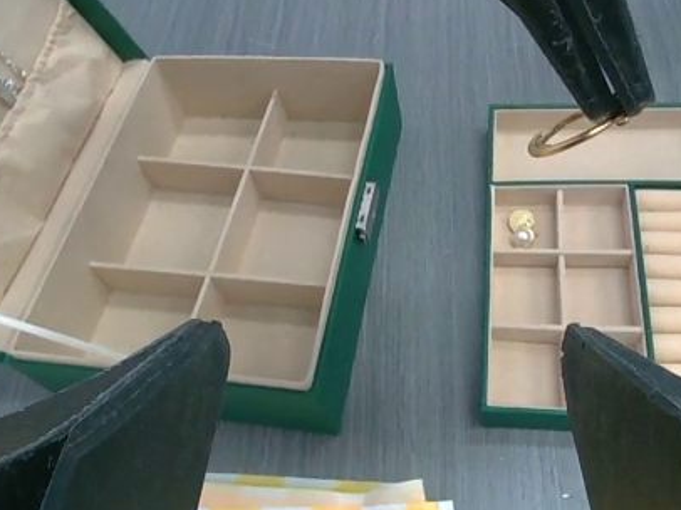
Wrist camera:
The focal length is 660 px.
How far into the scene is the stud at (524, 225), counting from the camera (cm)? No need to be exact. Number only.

40

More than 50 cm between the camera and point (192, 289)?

no

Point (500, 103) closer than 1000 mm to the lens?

yes

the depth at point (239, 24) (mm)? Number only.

570

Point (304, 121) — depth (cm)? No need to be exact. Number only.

49

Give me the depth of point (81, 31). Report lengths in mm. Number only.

440

